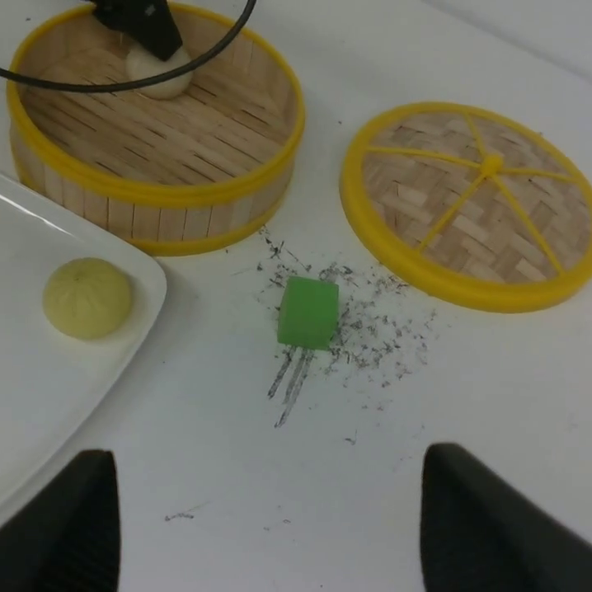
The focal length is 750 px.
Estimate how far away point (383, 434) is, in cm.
48.6
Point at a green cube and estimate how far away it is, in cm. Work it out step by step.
Position in the image: (308, 317)
Opposite edges: (302, 347), (316, 280)
Size in the image = √((316 − 302)² + (347 − 280)²) = 68 px
Physical size ≈ 4.7 cm
Depth = focal length × physical size ÷ size in the image = 750 × 4.7 ÷ 68 = 51.8 cm
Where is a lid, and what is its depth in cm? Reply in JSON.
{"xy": [473, 209], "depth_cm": 57.8}
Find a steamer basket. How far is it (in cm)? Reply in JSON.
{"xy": [169, 170], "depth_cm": 56.4}
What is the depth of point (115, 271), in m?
0.48
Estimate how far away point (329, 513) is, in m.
0.45
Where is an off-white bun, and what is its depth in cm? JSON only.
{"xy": [147, 67], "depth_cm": 59.1}
